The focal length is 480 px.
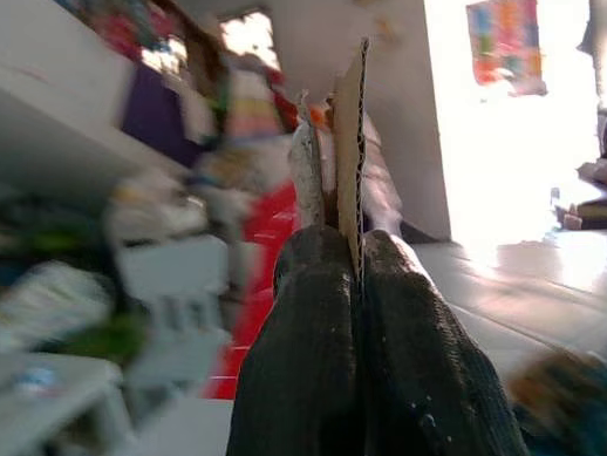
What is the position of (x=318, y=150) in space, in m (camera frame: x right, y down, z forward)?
(0.004, -0.020, 0.119)

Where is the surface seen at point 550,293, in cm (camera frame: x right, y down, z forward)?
(27.1, 7.2, 51.8)

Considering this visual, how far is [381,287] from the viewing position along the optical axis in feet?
0.238

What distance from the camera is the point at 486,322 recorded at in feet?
1.545

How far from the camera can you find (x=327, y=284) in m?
0.071

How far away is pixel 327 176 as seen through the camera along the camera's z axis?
0.381 feet

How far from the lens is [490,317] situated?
48.5cm

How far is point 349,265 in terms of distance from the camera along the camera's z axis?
0.264 feet

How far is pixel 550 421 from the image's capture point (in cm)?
25.3

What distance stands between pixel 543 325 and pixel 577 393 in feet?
0.700

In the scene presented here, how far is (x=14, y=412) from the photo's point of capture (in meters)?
1.034

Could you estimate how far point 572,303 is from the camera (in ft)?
1.585

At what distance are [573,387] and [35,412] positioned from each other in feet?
3.536

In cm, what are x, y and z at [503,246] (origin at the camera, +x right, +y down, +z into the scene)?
(31.5, 2.9, 74.4)
